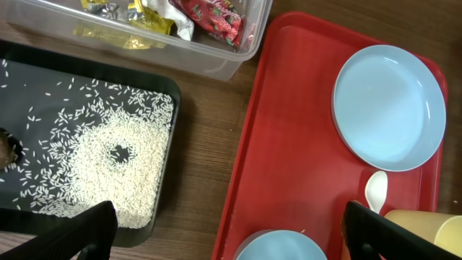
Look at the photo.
Suppose the picture is drawn on a screen starting at its bottom row. Which shows up first, the white tissue near (x=167, y=11) or the spoon near (x=377, y=183)?
A) the white tissue B) the spoon
B)
If the white tissue near (x=167, y=11) were nudged slightly to the left from the camera's view, would the white tissue near (x=167, y=11) and the spoon near (x=377, y=183) end up closer together or further apart?
A) closer together B) further apart
B)
From the camera's view, which side of the white tissue near (x=167, y=11) faces away from the spoon near (x=377, y=183), left or right, so a sideways reach there won't hit the spoon near (x=377, y=183)?
A) right B) left
B)
